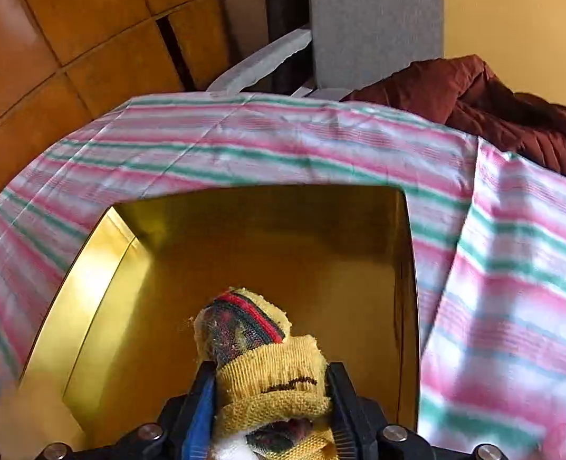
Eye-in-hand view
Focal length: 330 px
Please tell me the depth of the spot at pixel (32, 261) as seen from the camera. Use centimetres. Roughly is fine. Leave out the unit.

37

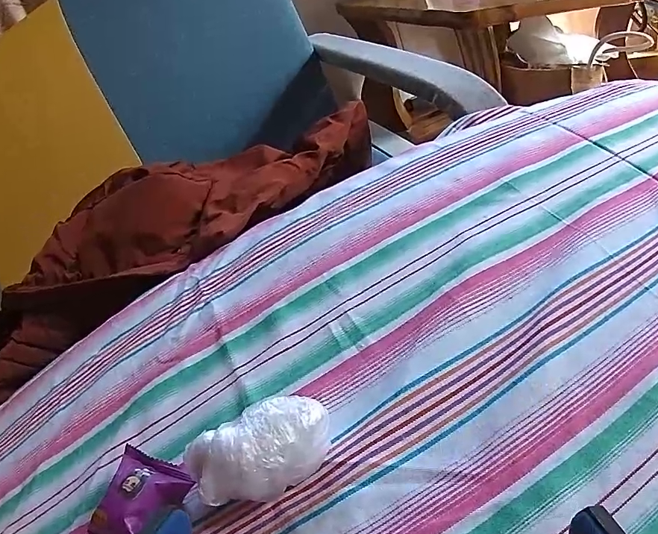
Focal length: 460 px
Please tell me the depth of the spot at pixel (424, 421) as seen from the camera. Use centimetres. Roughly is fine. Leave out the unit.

21

